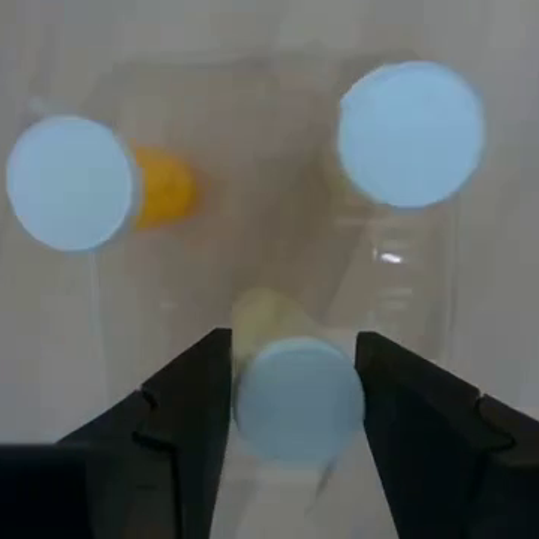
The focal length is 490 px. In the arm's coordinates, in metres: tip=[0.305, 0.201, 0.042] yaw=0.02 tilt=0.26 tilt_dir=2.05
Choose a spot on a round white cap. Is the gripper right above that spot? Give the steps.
Round white cap: at (301, 404)
Going straight down, the gripper lands at: (304, 358)
Error right in the image ≈ 0.000 m
Error up in the image ≈ -0.004 m
Image right, in the arm's axes = (cos(yaw), sin(yaw)) = (cos(0.02), sin(0.02)) = (1.000, 0.020)
Image up, in the arm's axes = (-sin(yaw), cos(yaw)) = (-0.020, 1.000)
Move = error right * image right + error up * image up = 0.000 * (1.000, 0.020) + (-0.004) * (-0.020, 1.000) = (0.000, -0.004) m
Target = tip + move = (0.305, 0.201) + (0.000, -0.004) = (0.305, 0.197) m
Distance to move = sqrt(0.000^2 + (-0.004)^2) = 0.004 m
Lined up (within 0.02 m)? 0.004 < 0.02, so yes
